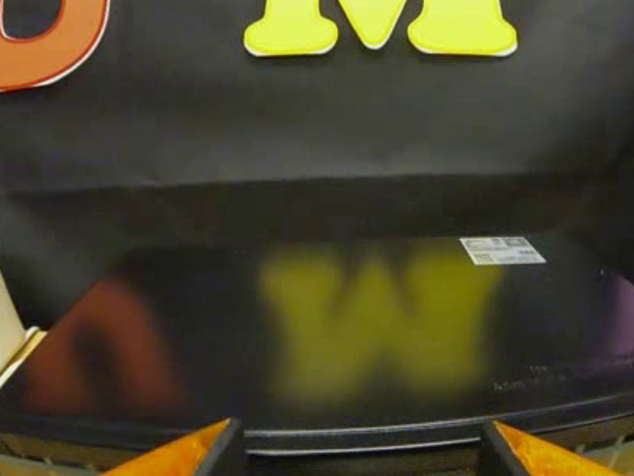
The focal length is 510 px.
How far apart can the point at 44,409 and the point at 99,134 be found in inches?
18.21

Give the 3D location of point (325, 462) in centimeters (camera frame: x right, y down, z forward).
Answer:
(0.1, 7.6, 13.7)

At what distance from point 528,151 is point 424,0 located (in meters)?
0.24

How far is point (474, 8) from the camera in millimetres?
506

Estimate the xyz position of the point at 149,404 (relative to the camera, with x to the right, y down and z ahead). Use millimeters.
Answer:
(-60, 65, 161)

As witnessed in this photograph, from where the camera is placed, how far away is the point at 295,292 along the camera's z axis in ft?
0.79

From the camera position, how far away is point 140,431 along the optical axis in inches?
5.77

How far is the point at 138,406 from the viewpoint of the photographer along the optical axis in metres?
0.16

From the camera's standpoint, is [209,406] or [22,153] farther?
[22,153]

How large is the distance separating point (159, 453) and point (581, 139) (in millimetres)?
599

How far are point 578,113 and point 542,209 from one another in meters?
0.14

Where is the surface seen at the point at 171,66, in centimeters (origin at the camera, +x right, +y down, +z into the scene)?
(-16.8, -21.7, 52.0)

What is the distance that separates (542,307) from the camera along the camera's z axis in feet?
0.68

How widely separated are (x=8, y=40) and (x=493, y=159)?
2.058 feet

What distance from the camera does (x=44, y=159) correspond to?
0.55 metres

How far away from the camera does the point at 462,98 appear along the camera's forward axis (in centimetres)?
53.5

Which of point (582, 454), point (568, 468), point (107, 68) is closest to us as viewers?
point (568, 468)

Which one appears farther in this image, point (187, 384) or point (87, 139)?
point (87, 139)

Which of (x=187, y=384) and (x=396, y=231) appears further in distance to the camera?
(x=396, y=231)

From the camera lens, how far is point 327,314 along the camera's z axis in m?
0.22

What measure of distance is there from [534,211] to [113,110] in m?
0.52

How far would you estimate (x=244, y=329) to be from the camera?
210 millimetres

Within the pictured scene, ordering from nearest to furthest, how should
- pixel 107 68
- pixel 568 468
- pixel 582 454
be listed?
pixel 568 468 < pixel 582 454 < pixel 107 68
